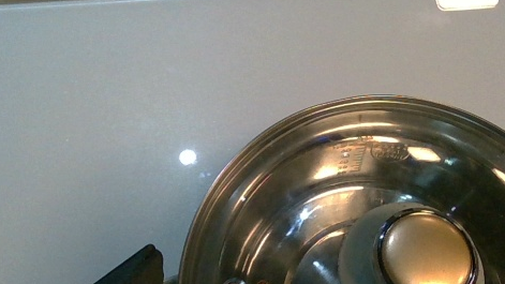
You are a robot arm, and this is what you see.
[request] side-to-side offset of the lid at (x=359, y=242) from fingertips
(Unit: centimetres)
[reply] right: 2.0
[request] Moving forward 11 centimeters along where it's aimed, does the hand stay short of the lid at (x=359, y=242)?
[reply] no
